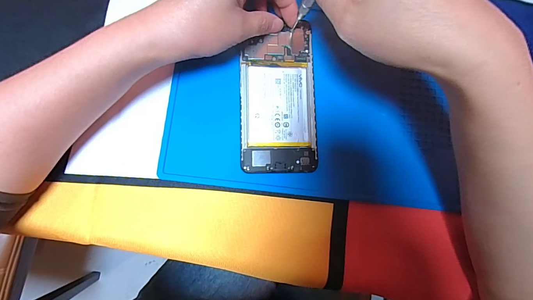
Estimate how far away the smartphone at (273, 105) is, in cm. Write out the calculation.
Opposite edges: (301, 21), (302, 172)
True size across the view ≈ 14.4 cm
Apparent size = √((302 - 301)² + (172 - 21)²) = 151 px
Focal length ≈ 280 px
Distance from the camera = focal length × true size / apparent size = 280 × 14.4 / 151 = 26.7 cm
